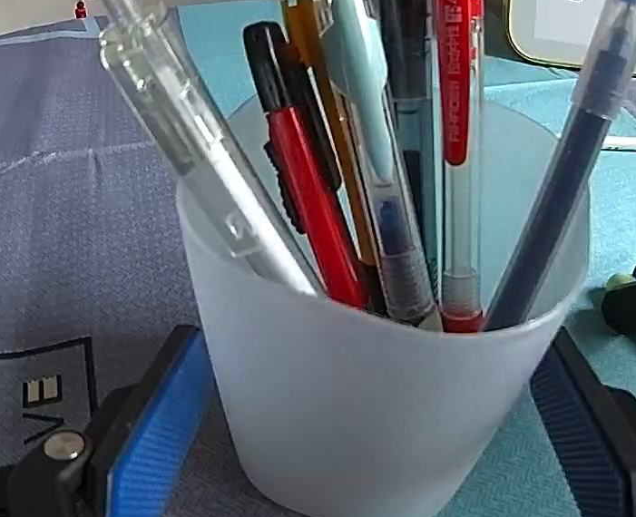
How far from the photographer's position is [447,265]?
112mm

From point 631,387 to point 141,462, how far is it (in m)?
0.16

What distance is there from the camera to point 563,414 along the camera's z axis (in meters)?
0.10

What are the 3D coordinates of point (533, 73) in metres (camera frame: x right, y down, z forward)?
(0.143, -0.122, 0.336)

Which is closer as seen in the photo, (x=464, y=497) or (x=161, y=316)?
(x=464, y=497)

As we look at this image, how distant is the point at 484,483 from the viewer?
0.15m

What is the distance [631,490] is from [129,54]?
0.10 m

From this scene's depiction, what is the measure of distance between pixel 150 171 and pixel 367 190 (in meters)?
0.17

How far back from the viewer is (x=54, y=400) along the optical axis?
0.16 meters

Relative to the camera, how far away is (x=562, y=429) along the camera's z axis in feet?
0.32

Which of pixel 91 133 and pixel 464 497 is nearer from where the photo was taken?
pixel 464 497

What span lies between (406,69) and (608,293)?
134mm

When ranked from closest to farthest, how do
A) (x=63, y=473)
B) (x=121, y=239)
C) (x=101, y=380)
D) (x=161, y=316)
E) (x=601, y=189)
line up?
(x=63, y=473) → (x=101, y=380) → (x=161, y=316) → (x=121, y=239) → (x=601, y=189)

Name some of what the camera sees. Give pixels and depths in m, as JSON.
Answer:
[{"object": "frosted pen cup", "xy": [390, 389], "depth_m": 0.086}]

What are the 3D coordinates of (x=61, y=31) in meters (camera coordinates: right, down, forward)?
(-0.197, -0.162, 0.360)

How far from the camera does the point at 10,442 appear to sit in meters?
0.15

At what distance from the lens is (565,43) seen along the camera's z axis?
0.34 m

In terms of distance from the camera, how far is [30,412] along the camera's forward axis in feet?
0.51
